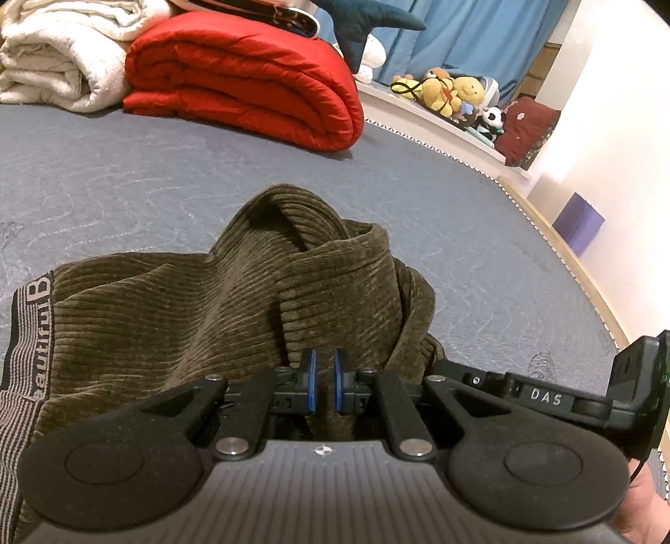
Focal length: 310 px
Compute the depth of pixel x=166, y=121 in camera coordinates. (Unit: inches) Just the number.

22.9

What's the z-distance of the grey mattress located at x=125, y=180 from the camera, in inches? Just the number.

15.0

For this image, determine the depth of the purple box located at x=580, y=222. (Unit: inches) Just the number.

41.0

